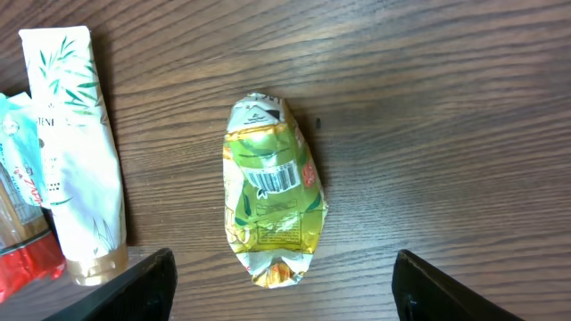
If the column index for the barcode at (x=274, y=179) were accidentally copied from the tube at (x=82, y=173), would it be too small or too large, with columns numbered left to right? Return JSON.
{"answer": "too small"}
The tube should sit in the middle of the final image. Trimming is not allowed, only adding canvas: which side, left or right? Return JSON.
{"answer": "left"}
